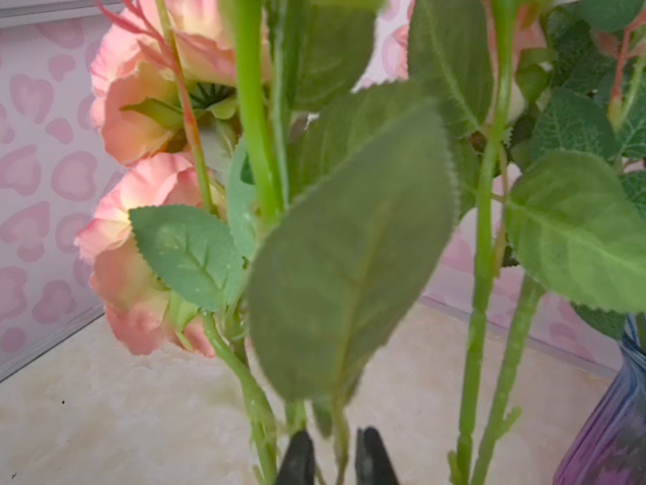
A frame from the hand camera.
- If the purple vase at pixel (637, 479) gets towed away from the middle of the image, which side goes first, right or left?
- Right
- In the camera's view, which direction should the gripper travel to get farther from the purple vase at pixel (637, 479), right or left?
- Left
